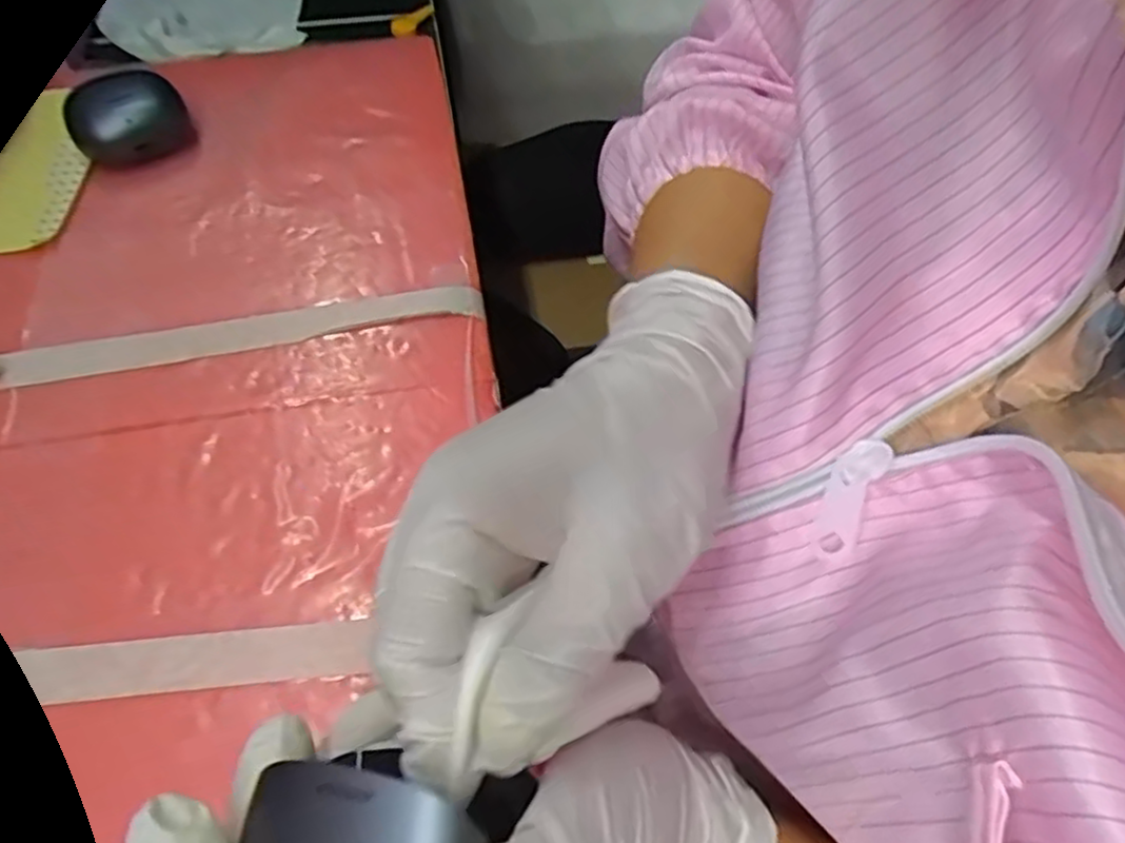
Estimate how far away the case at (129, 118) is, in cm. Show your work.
Endpoints: (64, 120), (192, 120)
Real size ≈ 6.5 cm
Size in the image = 192 − 64 = 128 px
Focal length ≈ 740 px
Depth = focal length × real size / size in the image = 740 × 6.5 / 128 = 37.6 cm
